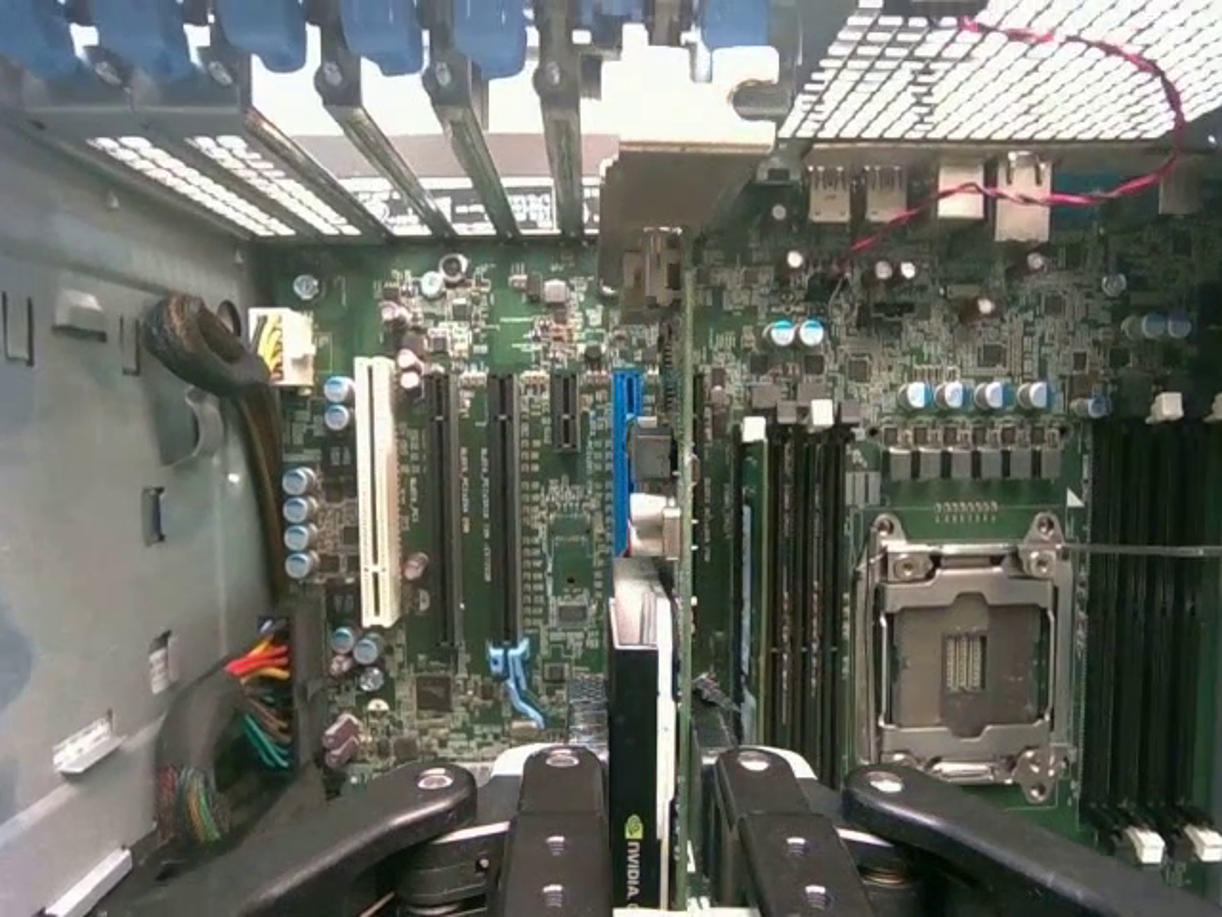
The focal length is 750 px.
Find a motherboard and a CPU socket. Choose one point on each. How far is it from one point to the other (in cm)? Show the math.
Motherboard: pixel (940, 415), depth ≈ 25.3 cm
CPU socket: pixel (974, 619), depth ≈ 25.5 cm
Difference across the image ≈ 7.1 cm
Depth difference = 25.5 - 25.3 = 0.2 cm
Straight-line distance = √(difference across the image² + depth difference²) = √(7.1² + 0.2²) = 7.1 cm
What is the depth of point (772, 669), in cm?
25.4
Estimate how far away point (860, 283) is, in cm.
24.8
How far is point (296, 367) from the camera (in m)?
0.23
